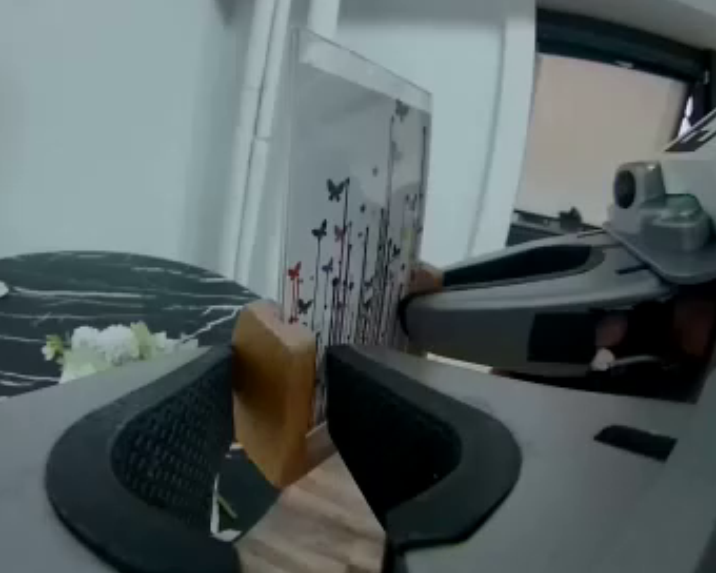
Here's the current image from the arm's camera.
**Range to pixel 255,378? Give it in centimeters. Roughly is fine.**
11 cm.

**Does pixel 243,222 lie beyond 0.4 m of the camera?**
Yep.

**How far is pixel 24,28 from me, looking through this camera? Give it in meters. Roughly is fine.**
0.28 m.

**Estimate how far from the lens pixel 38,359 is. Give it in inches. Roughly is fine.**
13 in.

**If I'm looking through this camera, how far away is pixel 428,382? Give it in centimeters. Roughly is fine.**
9 cm.

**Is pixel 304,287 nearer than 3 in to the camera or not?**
Nope.

